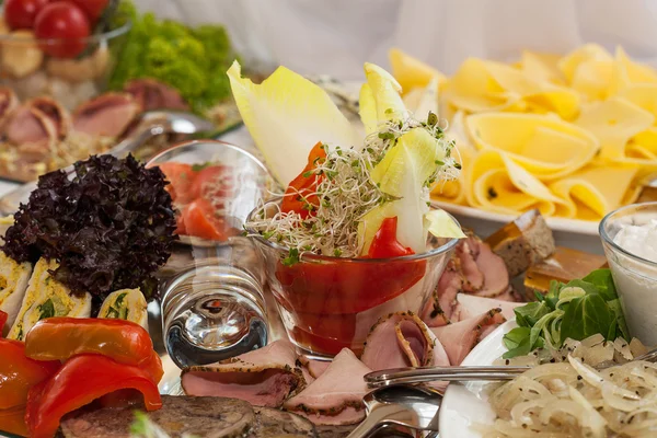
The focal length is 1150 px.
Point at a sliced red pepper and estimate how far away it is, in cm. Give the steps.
Position in the image: (93, 342)
Opposite edges: (27, 333), (157, 354)
Size in pixels = sqrt((157 - 27)^2 + (354 - 333)^2) = 132 px
Real size: about 5.9 cm
Distance from the camera = focal length * real size / size in pixels = 1150 * 5.9 / 132 = 51.4 cm
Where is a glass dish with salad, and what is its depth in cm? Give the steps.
Position in the image: (346, 207)
Opposite edges: (318, 87), (361, 347)
Size in pixels = sqrt((361 - 318)^2 + (347 - 87)^2) = 264 px
Real size: about 13.0 cm
Distance from the camera = focal length * real size / size in pixels = 1150 * 13.0 / 264 = 56.6 cm
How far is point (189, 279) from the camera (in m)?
0.595
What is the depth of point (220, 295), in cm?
58.2
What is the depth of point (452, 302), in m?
0.614
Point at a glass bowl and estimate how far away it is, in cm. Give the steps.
Position in the image: (347, 292)
Opposite edges: (277, 303), (439, 277)
Size in pixels = sqrt((439 - 277)^2 + (303 - 277)^2) = 164 px
Real size: about 8.0 cm
Distance from the camera = focal length * real size / size in pixels = 1150 * 8.0 / 164 = 56.1 cm
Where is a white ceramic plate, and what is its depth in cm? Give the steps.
Position in the image: (508, 218)
Opposite edges: (431, 203), (596, 229)
Size in pixels = sqrt((596 - 431)^2 + (229 - 203)^2) = 167 px
Real size: about 10.0 cm
Distance from the camera = focal length * real size / size in pixels = 1150 * 10.0 / 167 = 68.9 cm
